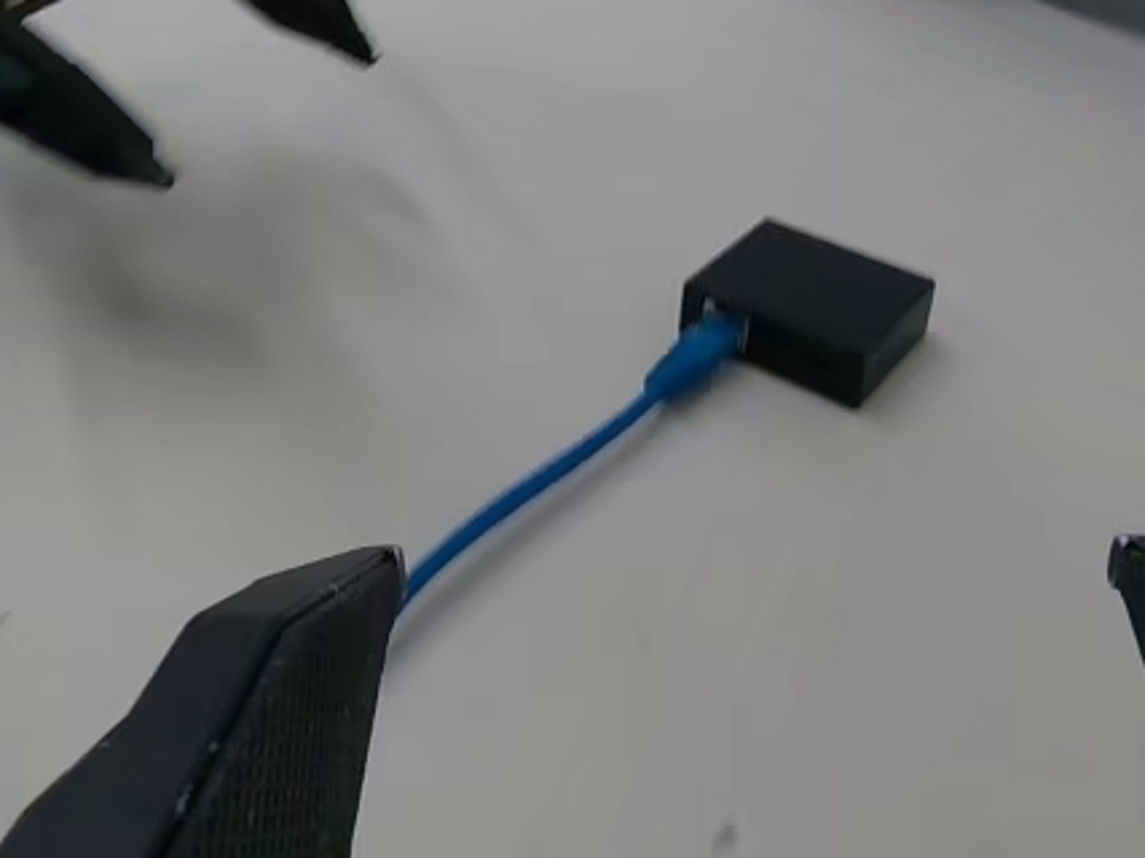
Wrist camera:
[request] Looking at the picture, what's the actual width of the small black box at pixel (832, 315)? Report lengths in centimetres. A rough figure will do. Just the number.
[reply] 6
